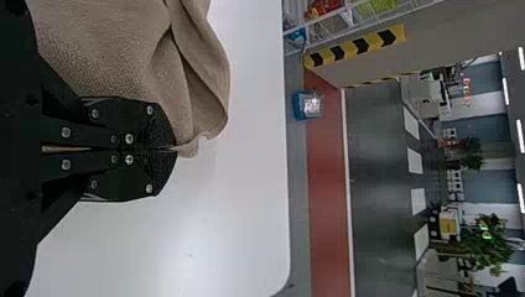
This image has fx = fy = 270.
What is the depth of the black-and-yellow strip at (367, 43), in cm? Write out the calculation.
True size ≈ 80.9 cm
Opposite edges: (303, 63), (404, 32)
Size in pixels = √((404 − 303)² + (63 − 32)²) = 106 px
Depth = focal length × true size ÷ size in pixels = 270 × 80.9 ÷ 106 = 206.1 cm
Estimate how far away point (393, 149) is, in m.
4.804
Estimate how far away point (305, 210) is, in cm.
217.3
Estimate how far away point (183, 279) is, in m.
0.315
